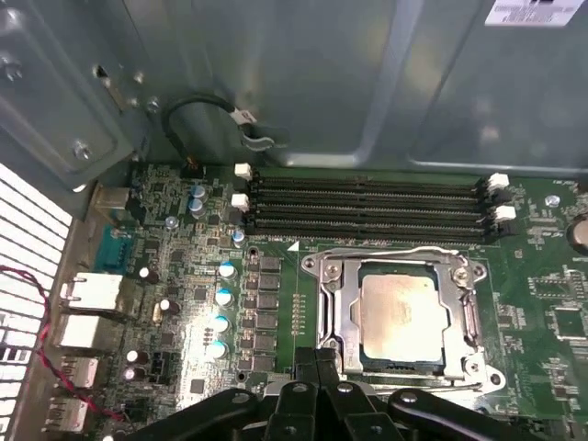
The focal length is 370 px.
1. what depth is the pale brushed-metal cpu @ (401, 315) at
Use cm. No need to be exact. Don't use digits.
Nineteen centimetres
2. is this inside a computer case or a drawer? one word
case
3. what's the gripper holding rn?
nothing visible
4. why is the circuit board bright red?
It isn't red, the circuit board is green.
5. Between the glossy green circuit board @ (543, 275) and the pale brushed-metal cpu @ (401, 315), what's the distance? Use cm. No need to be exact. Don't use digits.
Nine centimetres
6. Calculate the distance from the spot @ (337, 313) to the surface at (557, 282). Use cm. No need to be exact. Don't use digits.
Twelve centimetres
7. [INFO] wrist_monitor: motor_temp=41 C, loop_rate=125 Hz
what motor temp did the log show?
41 C
